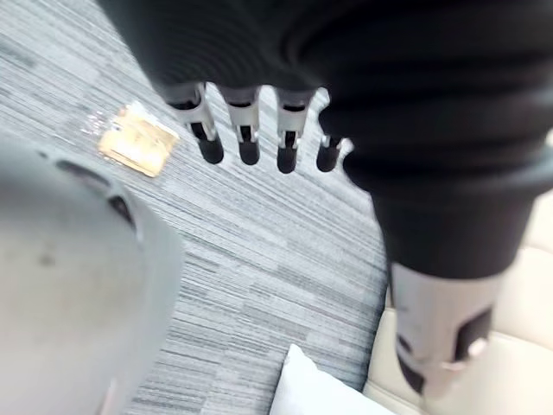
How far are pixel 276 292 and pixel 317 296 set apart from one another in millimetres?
114

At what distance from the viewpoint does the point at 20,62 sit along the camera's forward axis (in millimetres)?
430

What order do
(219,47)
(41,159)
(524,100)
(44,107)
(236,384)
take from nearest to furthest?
(524,100) → (219,47) → (41,159) → (44,107) → (236,384)

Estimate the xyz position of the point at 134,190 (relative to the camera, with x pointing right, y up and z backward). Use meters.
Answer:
(-0.279, 0.048, -0.491)

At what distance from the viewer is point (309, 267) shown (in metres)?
0.64

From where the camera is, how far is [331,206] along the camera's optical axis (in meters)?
0.68

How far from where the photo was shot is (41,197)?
0.382 ft

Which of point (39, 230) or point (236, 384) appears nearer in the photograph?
point (39, 230)

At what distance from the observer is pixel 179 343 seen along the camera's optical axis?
501 mm

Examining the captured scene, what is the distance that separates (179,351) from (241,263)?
200mm

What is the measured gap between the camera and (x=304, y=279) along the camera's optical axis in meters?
0.63

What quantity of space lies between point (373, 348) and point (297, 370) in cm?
24.2

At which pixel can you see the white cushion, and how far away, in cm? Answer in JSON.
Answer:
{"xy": [316, 392], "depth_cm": 51.3}

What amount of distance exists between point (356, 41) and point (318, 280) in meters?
0.64

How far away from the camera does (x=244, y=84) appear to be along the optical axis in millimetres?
80

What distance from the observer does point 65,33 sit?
46.0 cm

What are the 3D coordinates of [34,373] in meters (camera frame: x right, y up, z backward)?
(-0.096, -0.061, -0.100)
